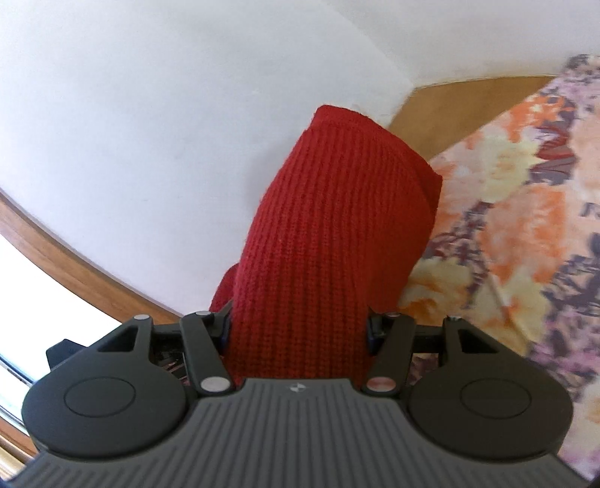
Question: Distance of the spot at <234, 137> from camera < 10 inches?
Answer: No

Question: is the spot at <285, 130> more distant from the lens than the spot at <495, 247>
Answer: Yes

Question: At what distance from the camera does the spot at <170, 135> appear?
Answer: 18.6 inches

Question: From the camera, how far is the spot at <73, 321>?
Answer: 20.1 inches

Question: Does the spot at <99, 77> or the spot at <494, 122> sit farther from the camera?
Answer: The spot at <99, 77>

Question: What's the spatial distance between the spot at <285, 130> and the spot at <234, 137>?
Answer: 4.0 inches

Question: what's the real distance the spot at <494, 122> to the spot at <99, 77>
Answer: 27.1 inches

